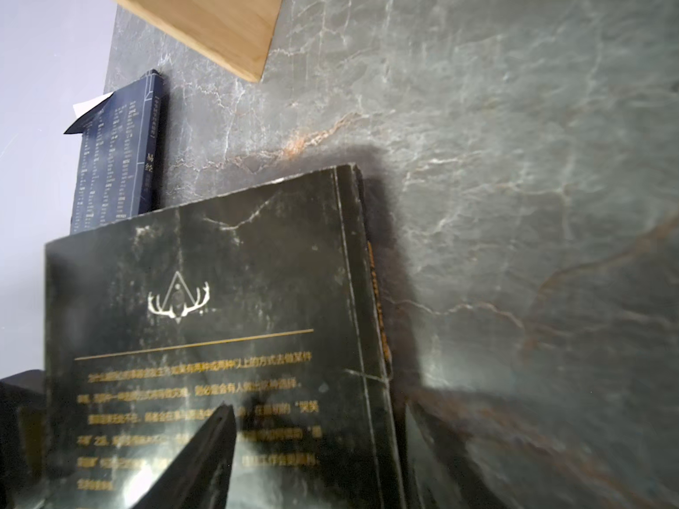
1. If a portrait-mode effect kept the foreground crisp and blurred the background, which of the black book at pixel 212,302 or the navy book at pixel 118,128 would end up sharper?
A) the black book
B) the navy book
A)
2. A laser rangefinder at the camera fires one pulse that strikes both the navy book at pixel 118,128 and the black book at pixel 212,302. Does the reflection off the navy book at pixel 118,128 come back earlier?
A) no
B) yes
A)
3. Viewing this photo on a small screen that starts at the top and scrolls down, which of the black book at pixel 212,302 or the navy book at pixel 118,128 comes into view first?
A) the black book
B) the navy book
B)
